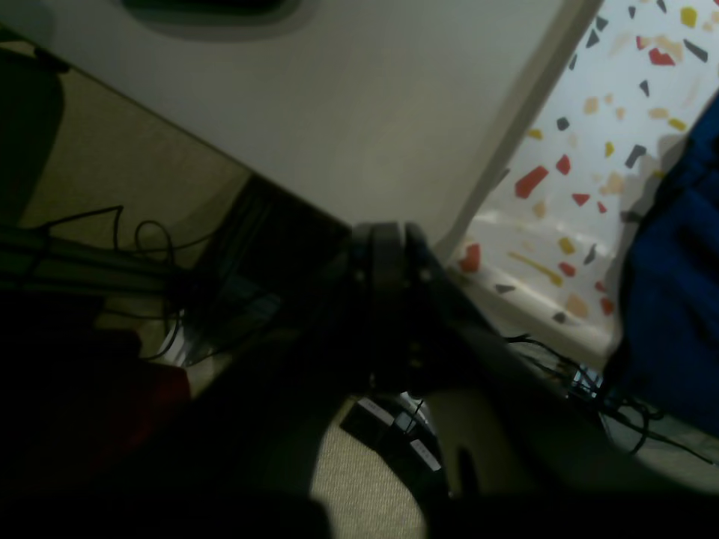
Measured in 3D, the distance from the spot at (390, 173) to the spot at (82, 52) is 17.5 cm.
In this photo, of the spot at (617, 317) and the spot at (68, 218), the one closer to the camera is the spot at (617, 317).
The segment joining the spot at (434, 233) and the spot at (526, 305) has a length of 5.8 cm.
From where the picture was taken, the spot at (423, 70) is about 22.1 cm away.
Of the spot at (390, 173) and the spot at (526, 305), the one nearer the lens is the spot at (526, 305).
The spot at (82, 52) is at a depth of 22.3 cm.
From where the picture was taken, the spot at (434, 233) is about 21.1 cm away.
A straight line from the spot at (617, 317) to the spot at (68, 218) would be 115.1 cm long.
